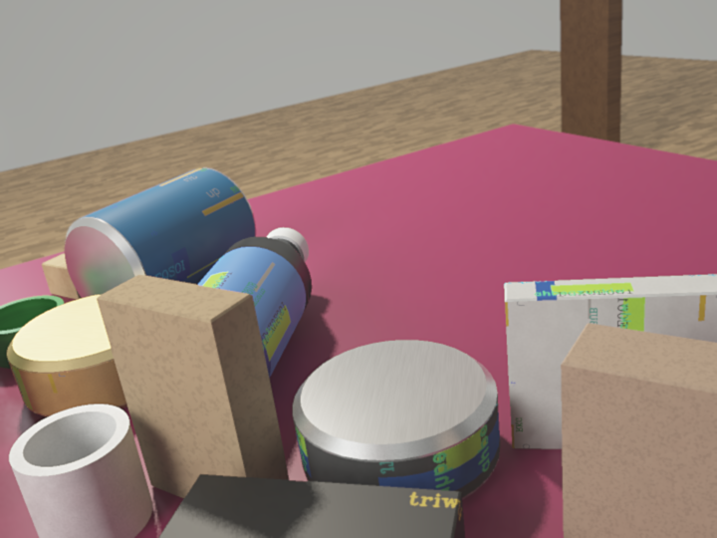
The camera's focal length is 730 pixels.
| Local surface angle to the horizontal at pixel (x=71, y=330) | 0 degrees |
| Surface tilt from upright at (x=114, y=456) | 0 degrees |
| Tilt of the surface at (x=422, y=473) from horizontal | 90 degrees |
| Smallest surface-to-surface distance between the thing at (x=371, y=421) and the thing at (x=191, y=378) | 7mm |
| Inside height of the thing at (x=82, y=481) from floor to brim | 34mm |
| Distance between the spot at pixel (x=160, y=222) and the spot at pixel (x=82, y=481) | 214mm |
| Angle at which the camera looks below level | 23 degrees |
